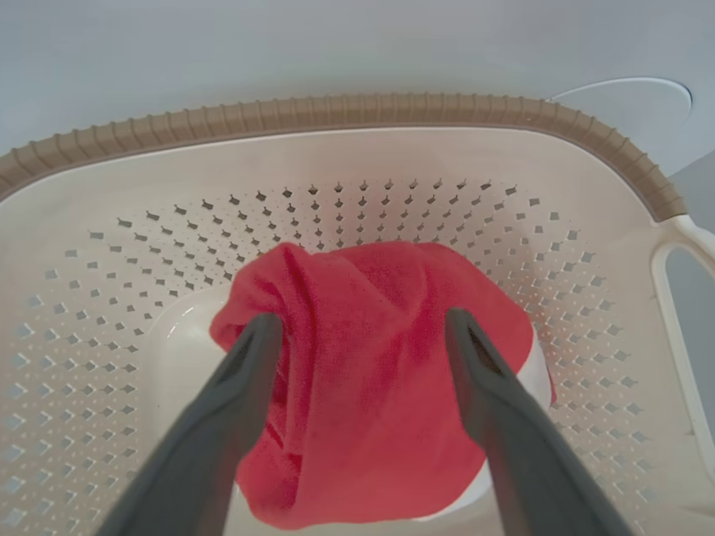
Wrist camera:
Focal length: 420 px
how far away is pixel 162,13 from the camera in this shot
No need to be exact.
About 12 cm.
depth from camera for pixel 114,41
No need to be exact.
About 13 cm.
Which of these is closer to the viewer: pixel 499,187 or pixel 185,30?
Pixel 185,30, it seems.
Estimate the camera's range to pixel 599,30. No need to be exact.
14 cm from the camera.
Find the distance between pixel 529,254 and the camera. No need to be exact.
About 18 cm from the camera.
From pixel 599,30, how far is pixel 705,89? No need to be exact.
That's roughly 9 cm.
